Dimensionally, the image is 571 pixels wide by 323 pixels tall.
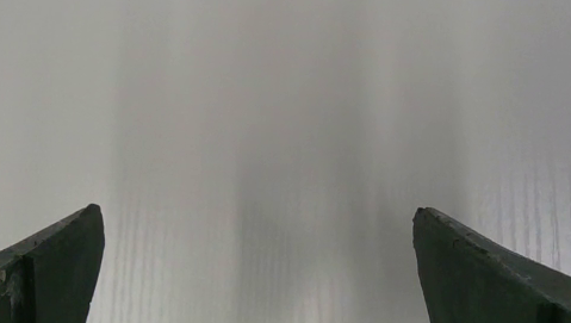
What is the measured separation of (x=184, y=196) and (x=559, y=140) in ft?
0.514

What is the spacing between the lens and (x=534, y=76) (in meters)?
0.203

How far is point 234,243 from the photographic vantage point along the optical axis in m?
0.226

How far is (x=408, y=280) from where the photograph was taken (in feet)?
0.678

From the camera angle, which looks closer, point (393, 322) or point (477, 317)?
point (477, 317)

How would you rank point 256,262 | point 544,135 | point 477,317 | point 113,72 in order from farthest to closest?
point 113,72 → point 256,262 → point 544,135 → point 477,317

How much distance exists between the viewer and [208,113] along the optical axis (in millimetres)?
235

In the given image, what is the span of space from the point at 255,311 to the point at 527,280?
0.145m

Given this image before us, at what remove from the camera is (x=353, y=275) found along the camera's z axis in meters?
0.212

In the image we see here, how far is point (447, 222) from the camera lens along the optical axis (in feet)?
0.431

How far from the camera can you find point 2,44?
0.879ft

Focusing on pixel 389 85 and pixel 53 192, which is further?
pixel 53 192

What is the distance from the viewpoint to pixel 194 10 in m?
0.243

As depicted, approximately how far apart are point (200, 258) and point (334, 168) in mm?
71

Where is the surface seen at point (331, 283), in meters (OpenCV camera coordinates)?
(0.019, 0.050, 0.214)

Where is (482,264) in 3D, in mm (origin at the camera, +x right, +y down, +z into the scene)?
(39, 20, 104)

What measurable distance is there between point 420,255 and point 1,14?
0.252 metres

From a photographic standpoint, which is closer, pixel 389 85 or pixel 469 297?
pixel 469 297

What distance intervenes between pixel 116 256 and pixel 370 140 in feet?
0.420

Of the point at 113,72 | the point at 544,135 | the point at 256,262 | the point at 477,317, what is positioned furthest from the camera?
the point at 113,72

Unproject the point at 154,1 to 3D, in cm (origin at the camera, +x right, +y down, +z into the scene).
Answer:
(-6.4, -7.8, 24.9)

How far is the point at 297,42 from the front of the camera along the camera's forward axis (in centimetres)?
22.8
